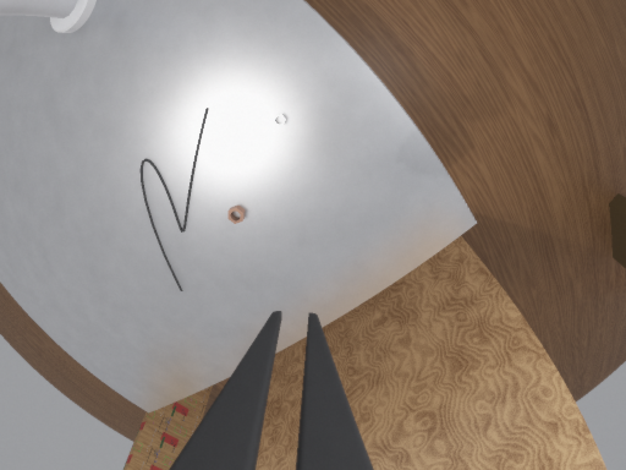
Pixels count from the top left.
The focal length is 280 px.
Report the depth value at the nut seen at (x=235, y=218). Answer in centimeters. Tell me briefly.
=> Looking through the camera, the nut seen at (x=235, y=218) is about 34.2 centimeters away.
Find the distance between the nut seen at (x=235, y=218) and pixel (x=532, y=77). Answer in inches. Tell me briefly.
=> The nut seen at (x=235, y=218) and pixel (x=532, y=77) sit about 46.7 inches from each other.
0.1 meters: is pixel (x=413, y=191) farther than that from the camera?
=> Yep
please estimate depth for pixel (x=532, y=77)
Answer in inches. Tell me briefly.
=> In camera coordinates, pixel (x=532, y=77) has a depth of 29.2 inches.
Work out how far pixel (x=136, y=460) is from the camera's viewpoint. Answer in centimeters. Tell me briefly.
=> Looking through the camera, pixel (x=136, y=460) is about 86.2 centimeters away.
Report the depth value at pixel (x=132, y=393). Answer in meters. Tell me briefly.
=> The estimated depth of pixel (x=132, y=393) from the camera is 0.613 meters.
